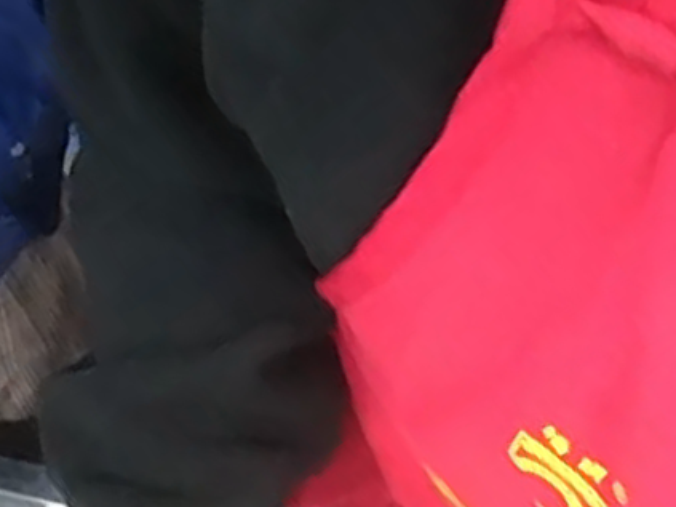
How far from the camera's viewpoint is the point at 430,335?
278 millimetres

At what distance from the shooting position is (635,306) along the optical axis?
222 mm

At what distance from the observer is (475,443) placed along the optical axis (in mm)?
290

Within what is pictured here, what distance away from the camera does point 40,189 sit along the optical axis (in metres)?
0.460

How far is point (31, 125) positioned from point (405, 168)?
24.0 centimetres

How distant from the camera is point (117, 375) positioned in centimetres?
35.4

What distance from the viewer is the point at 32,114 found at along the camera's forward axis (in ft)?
1.409

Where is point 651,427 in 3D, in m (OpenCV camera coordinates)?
(0.063, 0.036, 0.231)

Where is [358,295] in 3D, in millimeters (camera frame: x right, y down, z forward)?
(5, 11, 293)

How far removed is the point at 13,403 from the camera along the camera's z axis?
2.132 ft

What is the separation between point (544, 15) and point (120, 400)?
0.678 feet

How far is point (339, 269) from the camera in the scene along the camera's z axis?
0.957 ft

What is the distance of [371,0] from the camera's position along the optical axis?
0.697 ft

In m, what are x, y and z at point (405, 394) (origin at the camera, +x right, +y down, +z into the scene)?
(0.018, 0.040, 0.308)
